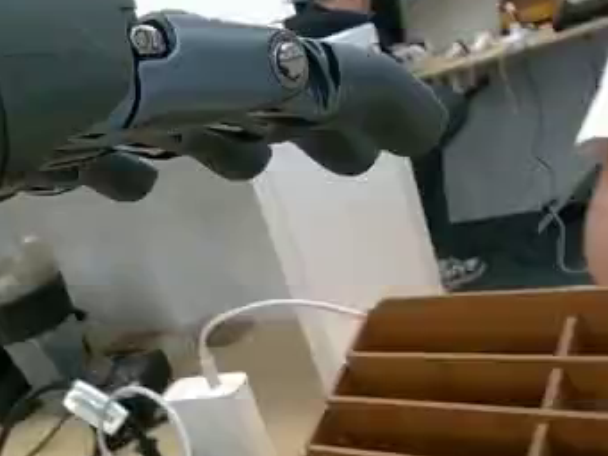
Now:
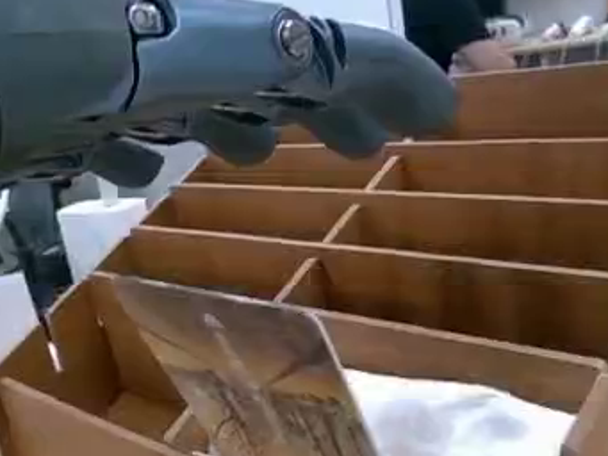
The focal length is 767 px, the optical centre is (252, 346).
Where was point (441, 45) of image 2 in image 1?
hidden
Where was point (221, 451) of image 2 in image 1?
out of view
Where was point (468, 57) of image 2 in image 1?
hidden
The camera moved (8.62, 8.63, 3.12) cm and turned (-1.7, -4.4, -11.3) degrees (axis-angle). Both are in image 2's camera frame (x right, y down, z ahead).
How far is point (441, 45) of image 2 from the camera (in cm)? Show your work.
In image 1: hidden, so can't triangulate
Depth by eye ≈ 175.8 cm
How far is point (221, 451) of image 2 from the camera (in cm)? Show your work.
In image 1: out of view, so can't triangulate
Depth by eye ≈ 17.4 cm
